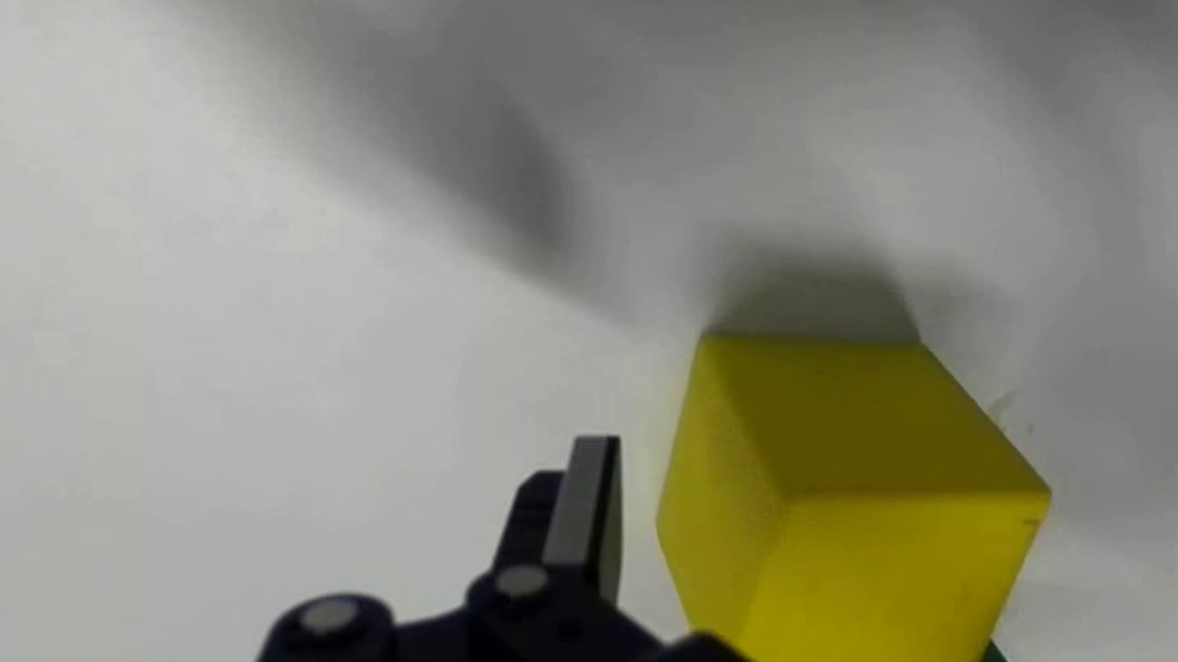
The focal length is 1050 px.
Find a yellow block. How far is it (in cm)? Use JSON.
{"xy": [854, 502], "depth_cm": 16.4}
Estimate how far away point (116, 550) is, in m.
0.19
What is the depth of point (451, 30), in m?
0.16
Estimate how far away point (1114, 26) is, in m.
0.19
